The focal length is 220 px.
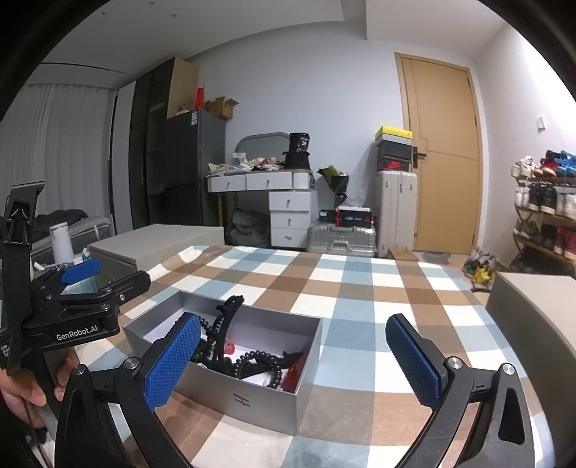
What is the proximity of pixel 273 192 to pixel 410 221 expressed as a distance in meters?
1.10

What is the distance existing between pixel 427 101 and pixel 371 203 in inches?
49.91

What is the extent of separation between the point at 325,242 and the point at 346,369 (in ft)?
4.31

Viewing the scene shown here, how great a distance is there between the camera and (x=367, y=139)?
1829 millimetres

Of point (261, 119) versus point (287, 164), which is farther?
point (261, 119)

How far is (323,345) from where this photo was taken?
252mm

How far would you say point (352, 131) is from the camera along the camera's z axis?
1841mm

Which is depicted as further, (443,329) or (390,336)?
(443,329)

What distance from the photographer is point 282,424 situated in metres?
0.13

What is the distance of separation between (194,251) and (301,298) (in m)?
0.37

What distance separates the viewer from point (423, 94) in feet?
5.00

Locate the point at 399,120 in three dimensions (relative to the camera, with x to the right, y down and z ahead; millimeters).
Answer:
(1003, -1241, 1683)

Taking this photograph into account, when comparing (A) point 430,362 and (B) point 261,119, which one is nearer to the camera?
(A) point 430,362

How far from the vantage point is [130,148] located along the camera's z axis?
80.31 inches

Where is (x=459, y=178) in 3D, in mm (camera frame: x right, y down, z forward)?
(1645, -721, 1676)

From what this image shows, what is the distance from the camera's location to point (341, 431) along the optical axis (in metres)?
0.14

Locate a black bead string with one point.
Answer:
[259, 364]

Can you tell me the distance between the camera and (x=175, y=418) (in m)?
0.14
